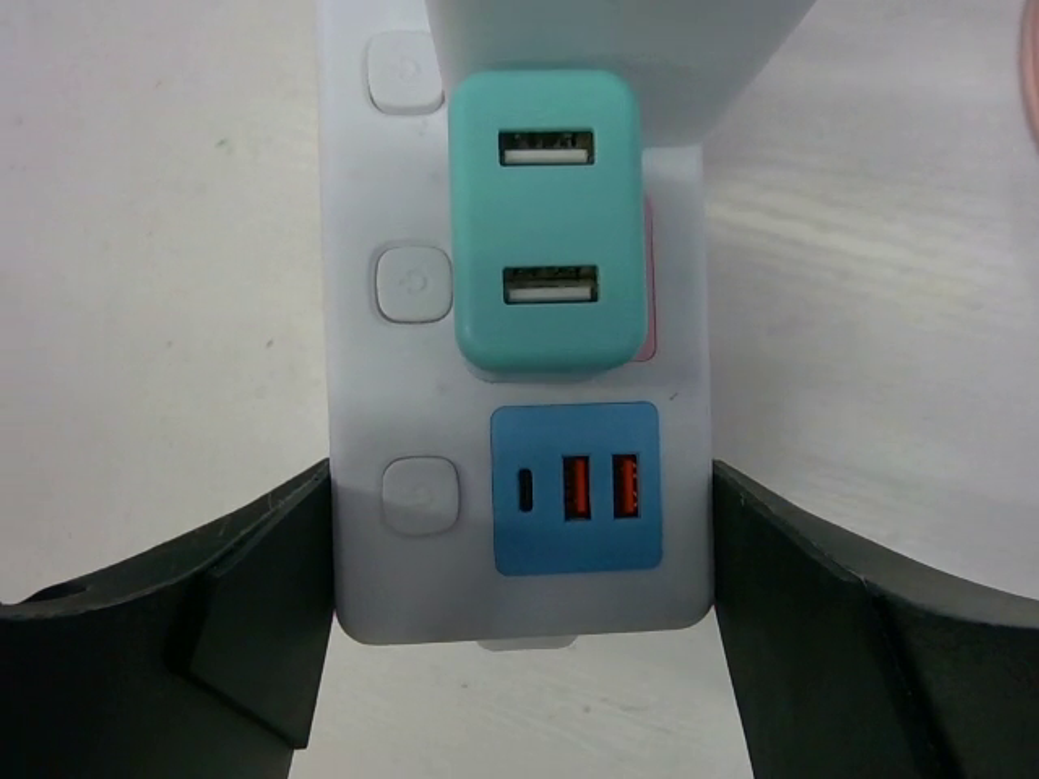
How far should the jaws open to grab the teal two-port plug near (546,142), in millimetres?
Approximately 32 millimetres.

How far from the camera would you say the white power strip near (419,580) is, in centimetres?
Approximately 12.8 centimetres.

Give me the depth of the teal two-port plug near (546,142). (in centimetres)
Approximately 10.8 centimetres.

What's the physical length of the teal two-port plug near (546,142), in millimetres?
Approximately 50 millimetres.

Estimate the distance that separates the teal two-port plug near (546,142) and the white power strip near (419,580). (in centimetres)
Approximately 8.6 centimetres.

